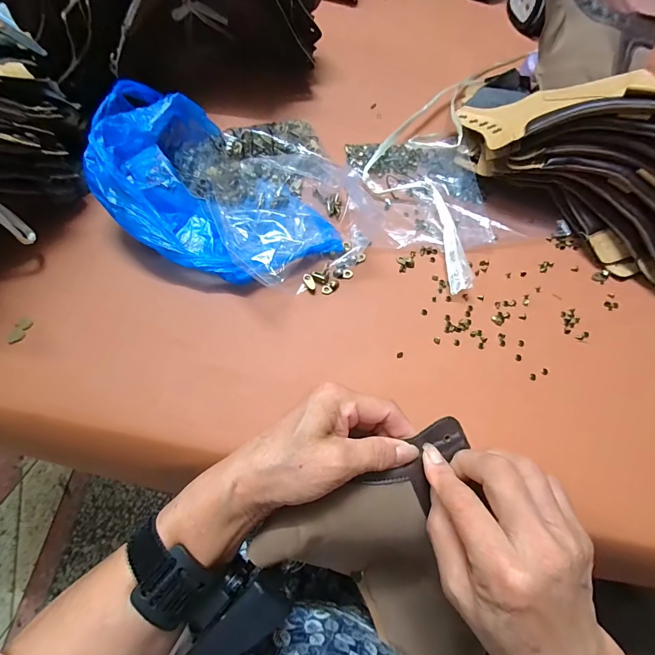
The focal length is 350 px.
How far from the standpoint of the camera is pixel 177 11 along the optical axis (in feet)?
1.23

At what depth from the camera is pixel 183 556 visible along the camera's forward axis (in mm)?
198

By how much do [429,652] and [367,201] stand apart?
1.378 feet

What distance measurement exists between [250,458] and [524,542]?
15.1 centimetres

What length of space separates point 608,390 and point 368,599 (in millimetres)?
274

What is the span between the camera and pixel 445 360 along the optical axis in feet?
0.99

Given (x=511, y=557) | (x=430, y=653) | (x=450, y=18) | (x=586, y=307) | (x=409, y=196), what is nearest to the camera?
(x=511, y=557)

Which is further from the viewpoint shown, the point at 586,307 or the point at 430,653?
the point at 586,307

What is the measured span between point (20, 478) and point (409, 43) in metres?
1.41

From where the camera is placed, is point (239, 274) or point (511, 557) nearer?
point (511, 557)

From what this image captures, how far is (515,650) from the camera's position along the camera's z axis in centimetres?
16.8

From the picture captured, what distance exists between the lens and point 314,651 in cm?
23.6

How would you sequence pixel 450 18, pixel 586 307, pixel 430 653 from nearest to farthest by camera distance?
pixel 430 653 → pixel 586 307 → pixel 450 18

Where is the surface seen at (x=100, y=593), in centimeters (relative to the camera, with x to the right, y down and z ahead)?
(-12.6, 14.7, 19.3)

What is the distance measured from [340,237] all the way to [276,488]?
0.24 meters

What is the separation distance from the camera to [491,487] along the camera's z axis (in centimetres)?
19.2

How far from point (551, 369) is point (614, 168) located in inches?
7.48

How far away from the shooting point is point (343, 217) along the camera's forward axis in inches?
14.23

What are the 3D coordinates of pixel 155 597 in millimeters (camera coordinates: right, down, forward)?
(-93, 146, 189)

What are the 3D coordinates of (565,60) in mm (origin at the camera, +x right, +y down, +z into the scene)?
(298, -335, 437)

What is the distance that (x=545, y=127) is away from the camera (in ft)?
1.05

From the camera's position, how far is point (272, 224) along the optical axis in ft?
1.16
